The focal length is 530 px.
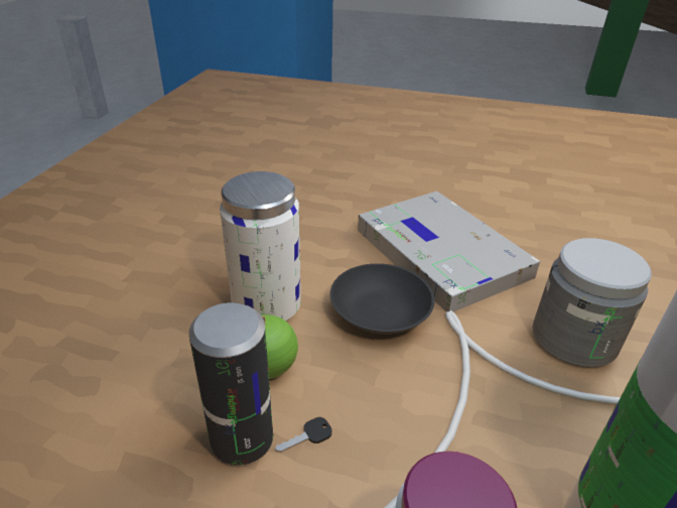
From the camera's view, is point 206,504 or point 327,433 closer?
point 206,504

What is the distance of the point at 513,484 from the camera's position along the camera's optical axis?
0.425 m

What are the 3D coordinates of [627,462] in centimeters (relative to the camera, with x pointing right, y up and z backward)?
(16.7, -12.1, -31.9)

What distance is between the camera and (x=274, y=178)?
511 millimetres

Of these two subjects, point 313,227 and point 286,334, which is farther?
point 313,227

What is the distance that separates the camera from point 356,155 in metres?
0.889

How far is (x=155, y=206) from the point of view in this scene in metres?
0.746

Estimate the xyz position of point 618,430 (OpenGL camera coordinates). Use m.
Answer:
(0.167, -0.106, -0.328)

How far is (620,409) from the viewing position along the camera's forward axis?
1.082ft

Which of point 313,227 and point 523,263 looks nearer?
point 523,263

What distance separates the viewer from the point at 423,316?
1.793ft

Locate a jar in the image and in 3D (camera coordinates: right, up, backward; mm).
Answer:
(262, 242), at (-70, 11, -488)

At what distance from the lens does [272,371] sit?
47.4 centimetres

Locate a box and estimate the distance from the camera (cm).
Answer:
(447,249), 63.3 cm

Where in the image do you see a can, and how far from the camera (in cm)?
(234,381), 36.4 cm

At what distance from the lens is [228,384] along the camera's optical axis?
36.5cm

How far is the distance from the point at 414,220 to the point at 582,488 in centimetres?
37.8

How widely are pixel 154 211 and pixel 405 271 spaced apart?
0.368 meters

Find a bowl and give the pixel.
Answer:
(382,298)

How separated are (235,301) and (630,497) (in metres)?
0.370

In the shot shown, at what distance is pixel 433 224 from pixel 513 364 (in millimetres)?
215
